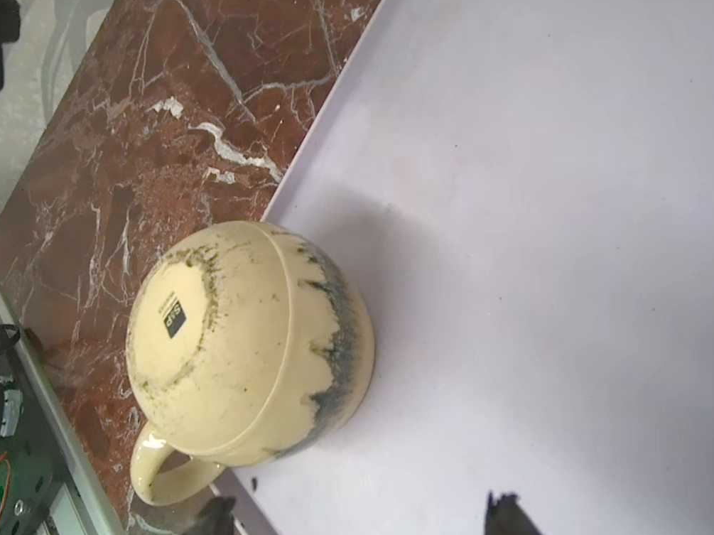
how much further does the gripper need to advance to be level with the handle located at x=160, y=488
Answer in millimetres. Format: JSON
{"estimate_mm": 96}
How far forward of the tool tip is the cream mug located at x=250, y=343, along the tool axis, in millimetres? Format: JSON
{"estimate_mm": 80}
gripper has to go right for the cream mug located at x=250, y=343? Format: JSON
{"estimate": false}
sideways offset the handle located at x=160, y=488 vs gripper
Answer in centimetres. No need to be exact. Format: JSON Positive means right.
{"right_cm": -9}
